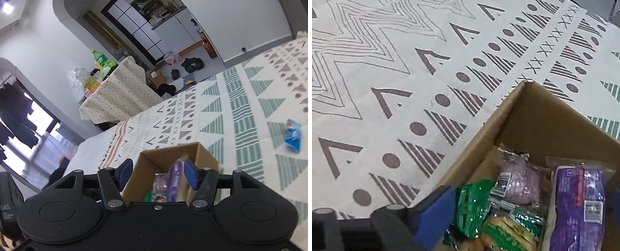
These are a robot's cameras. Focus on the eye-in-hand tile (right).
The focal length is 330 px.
<question>Can you tell how far the glossy purple rectangular foil packet located at (576, 224) is from the camera in m? Answer in JSON.</question>
<answer>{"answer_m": 0.230}</answer>
<question>Tell me the distance from the camera to the crinkled green wrapper located at (471, 207). Measure in m. Answer in JSON.</question>
<answer>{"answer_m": 0.247}</answer>
<question>What is the distance between the camera and the open brown corrugated cardboard box located at (538, 122) in m? Answer in JSON.</question>
<answer>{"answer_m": 0.287}</answer>
<question>How much farther off is the point at (401, 78) than the point at (609, 178) in m? Answer in JSON.</question>
<answer>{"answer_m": 0.092}</answer>
<question>how far away is the point at (354, 129) from the camera in this shot
Measure in m. Answer in JSON.</question>
<answer>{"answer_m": 0.314}</answer>
<question>From the camera, how far is the point at (412, 28) in m? Answer in JSON.</question>
<answer>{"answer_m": 0.420}</answer>
<question>depth from camera for the point at (556, 43)
Measure in m. Answer in JSON.</question>
<answer>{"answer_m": 0.477}</answer>
